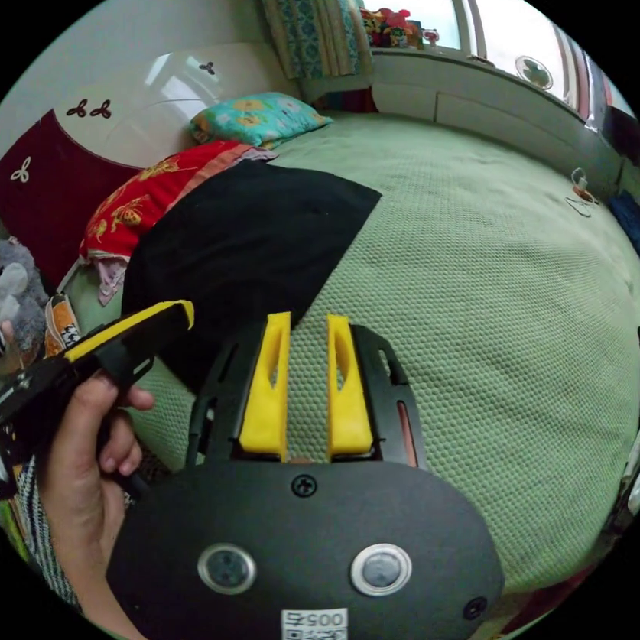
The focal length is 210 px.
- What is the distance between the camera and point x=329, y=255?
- Depth: 25.1cm.
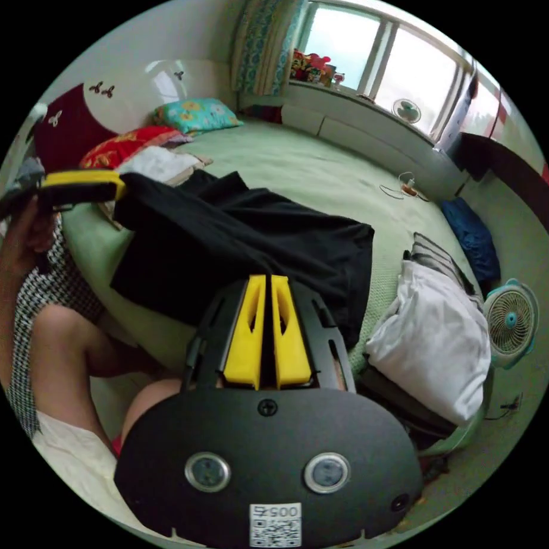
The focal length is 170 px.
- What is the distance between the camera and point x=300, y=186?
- Depth: 46.0cm.
